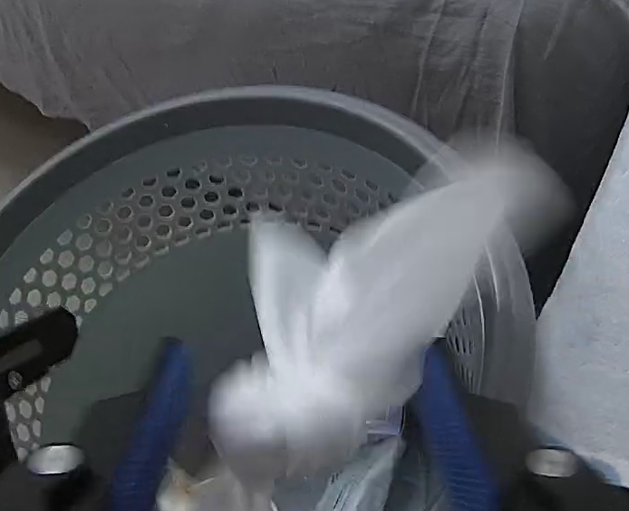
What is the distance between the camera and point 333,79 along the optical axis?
377 mm

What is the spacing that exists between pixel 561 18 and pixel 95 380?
35.9 cm

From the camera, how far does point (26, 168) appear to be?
108.2 cm

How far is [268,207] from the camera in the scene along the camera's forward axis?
317 millimetres

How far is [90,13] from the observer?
0.527m

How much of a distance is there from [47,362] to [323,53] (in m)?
0.286

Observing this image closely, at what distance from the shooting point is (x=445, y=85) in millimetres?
328

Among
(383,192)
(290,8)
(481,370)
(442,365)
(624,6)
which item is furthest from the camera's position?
(290,8)

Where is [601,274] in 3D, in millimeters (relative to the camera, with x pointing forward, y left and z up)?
(197, -112, -8)

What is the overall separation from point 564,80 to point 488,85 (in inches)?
1.88

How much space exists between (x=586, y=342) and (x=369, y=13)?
0.249 meters

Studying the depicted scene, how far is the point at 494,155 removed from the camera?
0.328 meters

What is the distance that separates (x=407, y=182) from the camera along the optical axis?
23.8 cm

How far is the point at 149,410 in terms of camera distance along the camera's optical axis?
0.096 metres

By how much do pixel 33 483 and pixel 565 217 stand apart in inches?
13.76

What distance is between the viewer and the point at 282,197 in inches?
12.16

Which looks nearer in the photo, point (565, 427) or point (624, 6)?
point (565, 427)

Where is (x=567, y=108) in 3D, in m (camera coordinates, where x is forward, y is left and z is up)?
(0.309, -0.156, 0.088)

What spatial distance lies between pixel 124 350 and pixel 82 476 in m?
0.277

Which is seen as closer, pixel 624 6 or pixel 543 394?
pixel 543 394

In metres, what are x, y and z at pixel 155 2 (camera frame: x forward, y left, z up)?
(0.452, 0.143, 0.227)

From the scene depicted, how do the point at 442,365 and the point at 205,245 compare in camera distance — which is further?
the point at 205,245

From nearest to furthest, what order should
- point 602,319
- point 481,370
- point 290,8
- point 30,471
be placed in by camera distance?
point 30,471 → point 481,370 → point 602,319 → point 290,8
